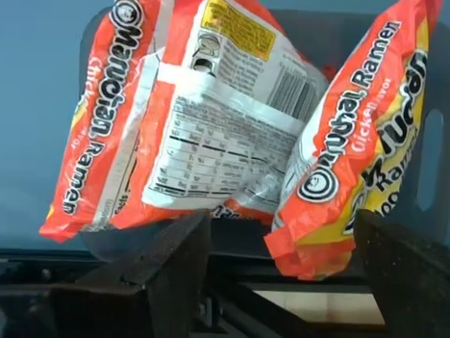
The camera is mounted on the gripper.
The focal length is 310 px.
Question: Compute the distance along the gripper's forward axis from the finger tips to the packet at pixel x=349, y=160. [cm]
Answer: 1.3 centimeters

Question: Does the packet at pixel x=349, y=160 sit on the left-hand side of the gripper in this picture?
Answer: no

Question: Give the vertical distance between the gripper's pointing direction and the packet at pixel x=349, y=160 in the hand-mounted camera view. [cm]
Answer: 1.8 centimeters up

